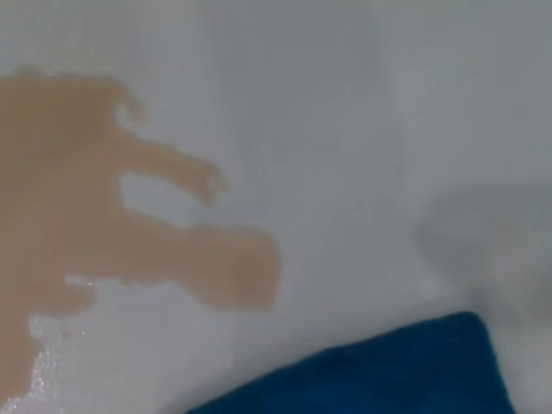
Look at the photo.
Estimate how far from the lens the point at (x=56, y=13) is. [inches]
The depth is 9.8 in.
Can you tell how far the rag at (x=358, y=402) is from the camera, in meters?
Roughly 0.247 m from the viewpoint.
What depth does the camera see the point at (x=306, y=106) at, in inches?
10.1 in from the camera.
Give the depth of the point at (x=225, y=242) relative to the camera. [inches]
Maybe 9.7 in.
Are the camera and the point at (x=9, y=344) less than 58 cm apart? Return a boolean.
True
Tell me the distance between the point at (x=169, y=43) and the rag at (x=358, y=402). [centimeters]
Approximately 15.5 cm.
